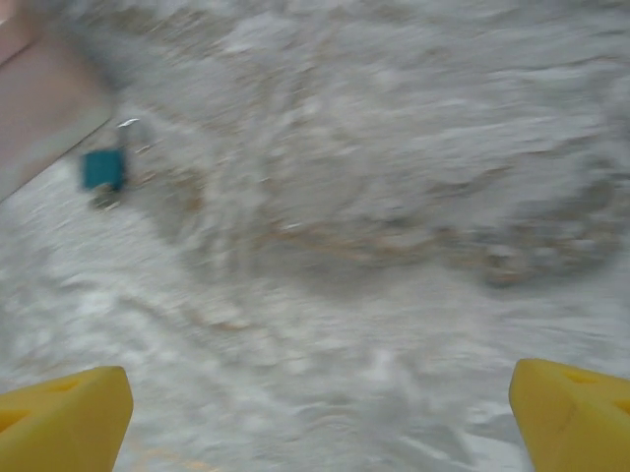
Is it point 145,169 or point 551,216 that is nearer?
point 551,216

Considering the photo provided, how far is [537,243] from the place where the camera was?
0.693 feet

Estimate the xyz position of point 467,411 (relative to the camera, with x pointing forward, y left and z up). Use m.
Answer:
(0.194, -0.077, -0.089)

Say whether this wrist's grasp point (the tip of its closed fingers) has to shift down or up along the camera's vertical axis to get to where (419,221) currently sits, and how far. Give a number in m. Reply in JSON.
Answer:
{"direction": "up", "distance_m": 0.044}

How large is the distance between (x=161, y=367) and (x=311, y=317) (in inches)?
3.52

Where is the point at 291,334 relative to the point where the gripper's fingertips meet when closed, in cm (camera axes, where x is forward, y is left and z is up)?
(12.0, 1.5, -1.9)

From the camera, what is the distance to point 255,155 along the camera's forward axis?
243mm

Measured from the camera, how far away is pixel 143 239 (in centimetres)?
23.6

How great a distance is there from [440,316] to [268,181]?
127 mm

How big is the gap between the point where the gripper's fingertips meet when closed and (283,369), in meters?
0.123

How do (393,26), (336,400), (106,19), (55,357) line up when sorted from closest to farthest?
(336,400)
(55,357)
(393,26)
(106,19)

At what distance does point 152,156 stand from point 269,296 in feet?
0.401

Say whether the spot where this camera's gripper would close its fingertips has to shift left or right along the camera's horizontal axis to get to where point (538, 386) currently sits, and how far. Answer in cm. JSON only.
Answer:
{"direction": "right", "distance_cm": 4.7}

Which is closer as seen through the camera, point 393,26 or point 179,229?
point 179,229

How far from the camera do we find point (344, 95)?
0.810 ft

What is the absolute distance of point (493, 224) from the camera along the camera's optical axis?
8.52 inches

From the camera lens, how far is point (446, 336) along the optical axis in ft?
0.670

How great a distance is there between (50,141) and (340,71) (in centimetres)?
19.2

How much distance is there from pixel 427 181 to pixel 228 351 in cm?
15.1

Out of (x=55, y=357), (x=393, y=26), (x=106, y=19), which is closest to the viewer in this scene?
(x=55, y=357)

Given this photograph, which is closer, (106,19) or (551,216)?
(551,216)

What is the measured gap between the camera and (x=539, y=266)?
0.208 metres

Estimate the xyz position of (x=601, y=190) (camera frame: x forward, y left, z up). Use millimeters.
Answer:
(215, -161, 26)

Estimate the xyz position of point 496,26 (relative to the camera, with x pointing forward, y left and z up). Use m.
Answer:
(0.248, -0.118, 0.138)

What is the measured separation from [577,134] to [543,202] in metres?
0.048

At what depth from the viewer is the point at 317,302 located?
0.216 m

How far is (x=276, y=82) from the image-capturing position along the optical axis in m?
0.255
